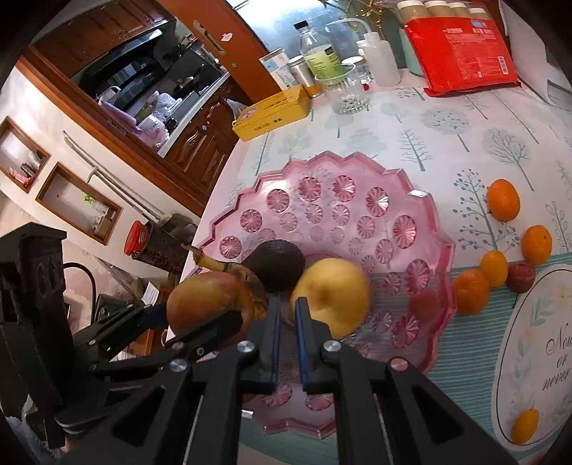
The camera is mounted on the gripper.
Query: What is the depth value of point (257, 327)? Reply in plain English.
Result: The estimated depth of point (257, 327) from the camera is 97 mm.
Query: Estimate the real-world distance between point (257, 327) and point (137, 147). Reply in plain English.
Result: The straight-line distance between point (257, 327) and point (137, 147) is 1138 mm.
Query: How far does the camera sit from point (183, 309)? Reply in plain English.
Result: The distance from the camera to point (183, 309) comes out to 138 mm.
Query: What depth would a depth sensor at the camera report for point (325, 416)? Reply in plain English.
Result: Point (325, 416) is at a depth of 119 mm.
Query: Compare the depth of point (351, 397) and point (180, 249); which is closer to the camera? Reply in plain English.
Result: When point (351, 397) and point (180, 249) are compared by distance to the camera, the closer is point (351, 397).
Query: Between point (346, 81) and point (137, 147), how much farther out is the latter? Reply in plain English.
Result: The distance from the camera to point (137, 147) exceeds that to point (346, 81) by 512 mm.
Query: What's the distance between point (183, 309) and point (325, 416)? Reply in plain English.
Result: The estimated distance from point (325, 416) to point (183, 309) is 128 mm.
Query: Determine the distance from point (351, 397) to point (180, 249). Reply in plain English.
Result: The direct distance between point (351, 397) and point (180, 249) works out to 1359 mm.
